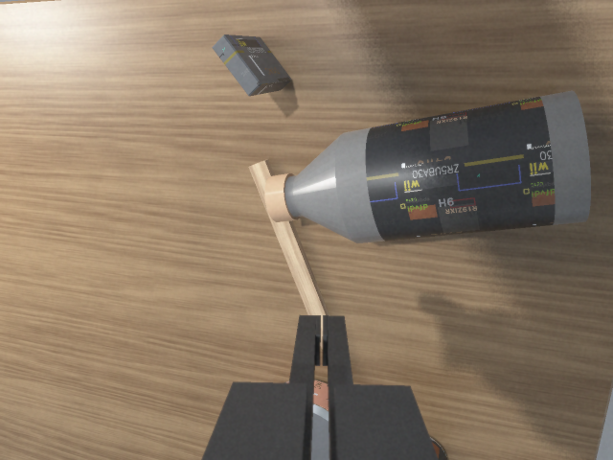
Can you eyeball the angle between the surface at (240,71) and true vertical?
about 90 deg

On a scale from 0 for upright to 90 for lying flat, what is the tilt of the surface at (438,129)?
about 32 deg

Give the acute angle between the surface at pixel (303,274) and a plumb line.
about 89 deg

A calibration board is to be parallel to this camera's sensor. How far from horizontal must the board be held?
about 27 deg

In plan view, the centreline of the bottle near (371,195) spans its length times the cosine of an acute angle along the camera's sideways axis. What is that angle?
about 13 deg

